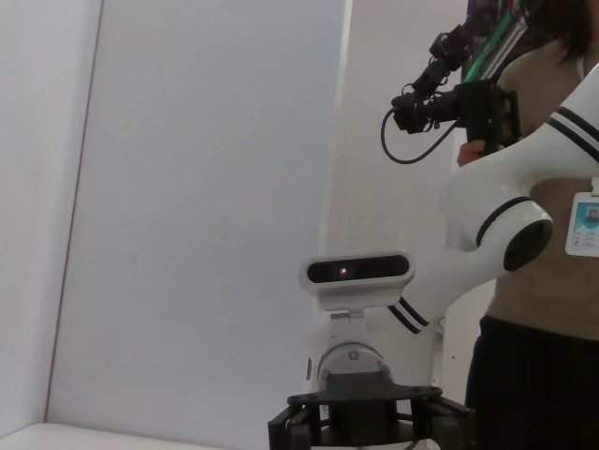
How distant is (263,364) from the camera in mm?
862

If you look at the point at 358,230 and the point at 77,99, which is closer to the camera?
the point at 77,99

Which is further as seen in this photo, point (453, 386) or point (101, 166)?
point (453, 386)

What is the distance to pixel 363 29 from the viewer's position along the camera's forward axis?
6.621 ft

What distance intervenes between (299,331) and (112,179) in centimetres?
37.9

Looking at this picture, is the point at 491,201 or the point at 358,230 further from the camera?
the point at 358,230

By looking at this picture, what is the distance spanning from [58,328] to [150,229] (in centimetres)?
20.8

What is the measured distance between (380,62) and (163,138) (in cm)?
127.7

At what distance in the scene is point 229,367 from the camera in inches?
34.12

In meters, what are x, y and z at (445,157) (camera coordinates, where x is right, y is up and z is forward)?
(0.512, 0.238, 1.921)

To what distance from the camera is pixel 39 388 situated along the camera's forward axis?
857 millimetres

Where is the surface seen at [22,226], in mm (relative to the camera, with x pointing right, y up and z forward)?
(-365, 2, 777)

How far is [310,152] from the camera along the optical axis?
886 millimetres

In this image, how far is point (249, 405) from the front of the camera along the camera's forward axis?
0.859 metres

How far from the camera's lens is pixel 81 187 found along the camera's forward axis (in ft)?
2.979

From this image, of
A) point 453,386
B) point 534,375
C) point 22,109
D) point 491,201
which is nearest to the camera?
point 491,201

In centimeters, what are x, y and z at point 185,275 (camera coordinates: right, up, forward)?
(-16.7, -7.4, 88.6)

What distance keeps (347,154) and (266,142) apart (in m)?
1.095

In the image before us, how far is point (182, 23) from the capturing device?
3.015ft

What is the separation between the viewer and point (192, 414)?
34.03 inches

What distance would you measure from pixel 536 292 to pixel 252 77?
601 millimetres

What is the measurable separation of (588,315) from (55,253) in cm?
84.2

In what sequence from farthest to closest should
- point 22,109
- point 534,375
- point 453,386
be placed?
point 453,386
point 534,375
point 22,109
